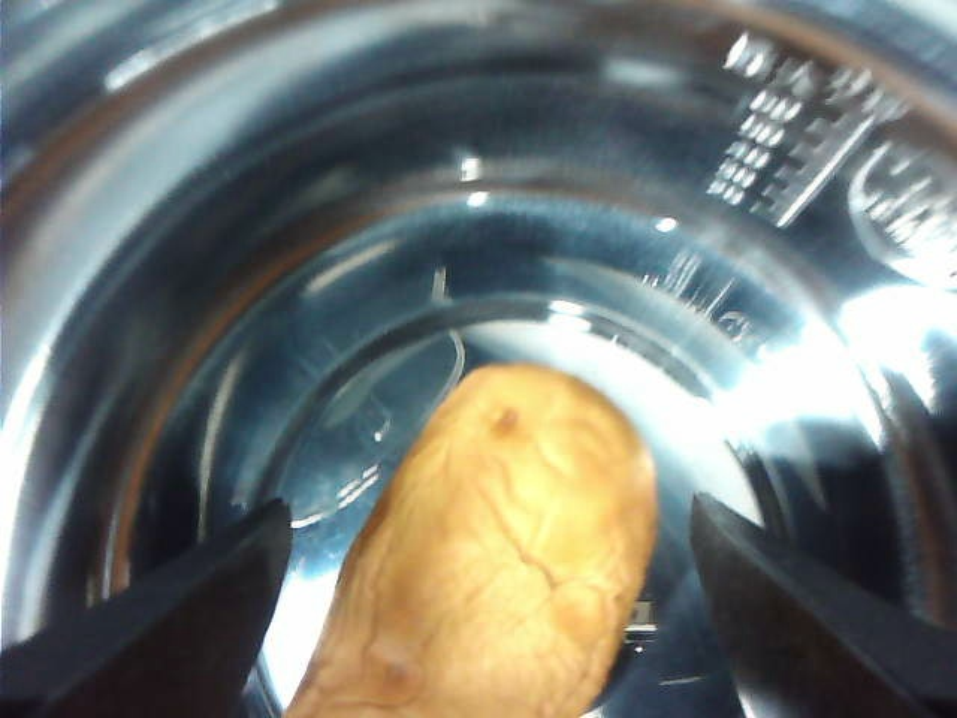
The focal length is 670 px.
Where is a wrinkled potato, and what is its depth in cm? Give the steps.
Pixel: (494, 569)
Edge pixels: (368, 522), (625, 620)
Span in pixels = √((625 − 368)² + (620 − 522)²) = 275 px
Physical span ≈ 4.6 cm
Depth = focal length × physical span / span in pixels = 670 × 4.6 / 275 = 11.2 cm
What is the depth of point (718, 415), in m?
0.170
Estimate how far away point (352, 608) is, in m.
0.109
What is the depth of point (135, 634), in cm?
7.9
